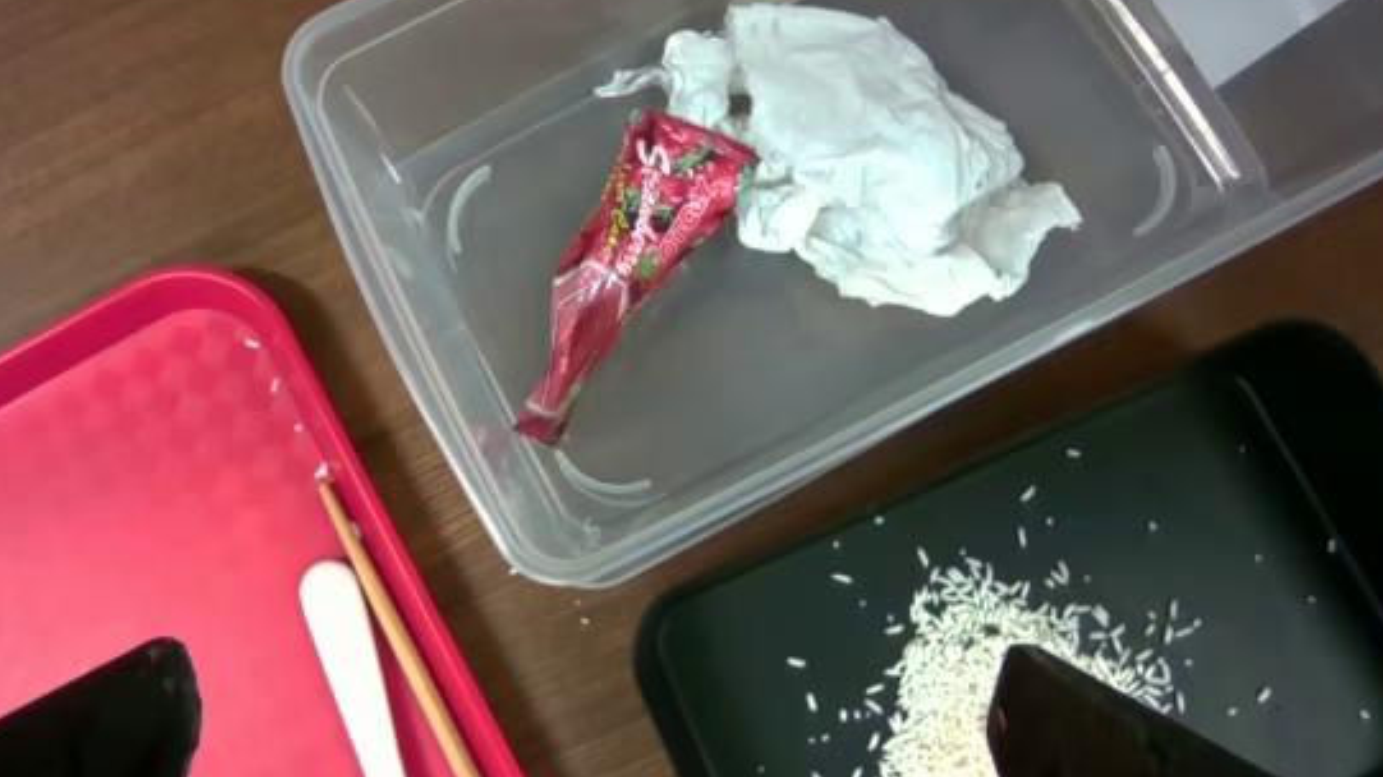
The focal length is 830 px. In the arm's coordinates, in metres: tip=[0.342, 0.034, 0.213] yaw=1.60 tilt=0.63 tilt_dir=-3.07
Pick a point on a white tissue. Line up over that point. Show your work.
White tissue: at (893, 198)
Where the gripper would land: (612, 590)
Error right in the picture ~ 0.093 m
Error up in the picture ~ 0.129 m
Picture right, in the arm's axes = (cos(yaw), sin(yaw)) = (cos(1.60), sin(1.60)) = (-0.029, 1.000)
Picture up, in the arm's axes = (-sin(yaw), cos(yaw)) = (-1.000, -0.029)
Move = error right * picture right + error up * picture up = 0.093 * (-0.029, 1.000) + 0.129 * (-1.000, -0.029) = (-0.132, 0.089) m
Target = tip + move = (0.342, 0.034) + (-0.132, 0.089) = (0.210, 0.123) m
Length of the move = sqrt((-0.132)**2 + 0.089**2) = 0.159 m
Lined up before the move (within 0.02 m)? 0.159 >= 0.02, so no
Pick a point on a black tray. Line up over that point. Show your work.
Black tray: at (1246, 466)
Where the gripper would land: (612, 590)
Error right in the picture ~ 0.239 m
Error up in the picture ~ 0.047 m
Picture right, in the arm's axes = (cos(yaw), sin(yaw)) = (cos(1.60), sin(1.60)) = (-0.029, 1.000)
Picture up, in the arm's axes = (-sin(yaw), cos(yaw)) = (-1.000, -0.029)
Move = error right * picture right + error up * picture up = 0.239 * (-0.029, 1.000) + 0.047 * (-1.000, -0.029) = (-0.054, 0.238) m
Target = tip + move = (0.342, 0.034) + (-0.054, 0.238) = (0.288, 0.272) m
Length of the move = sqrt((-0.054)**2 + 0.238**2) = 0.244 m
Lined up before the move (within 0.02 m)? 0.244 >= 0.02, so no
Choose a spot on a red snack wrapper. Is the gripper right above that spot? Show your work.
Red snack wrapper: at (683, 167)
Where the gripper would land: (612, 590)
Error right in the picture ~ 0.027 m
Error up in the picture ~ 0.157 m
Picture right, in the arm's axes = (cos(yaw), sin(yaw)) = (cos(1.60), sin(1.60)) = (-0.029, 1.000)
Picture up, in the arm's axes = (-sin(yaw), cos(yaw)) = (-1.000, -0.029)
Move = error right * picture right + error up * picture up = 0.027 * (-0.029, 1.000) + 0.157 * (-1.000, -0.029) = (-0.158, 0.022) m
Target = tip + move = (0.342, 0.034) + (-0.158, 0.022) = (0.184, 0.056) m
Length of the move = sqrt((-0.158)**2 + 0.022**2) = 0.160 m
Lined up (within 0.02 m)? 0.160 >= 0.02, so no
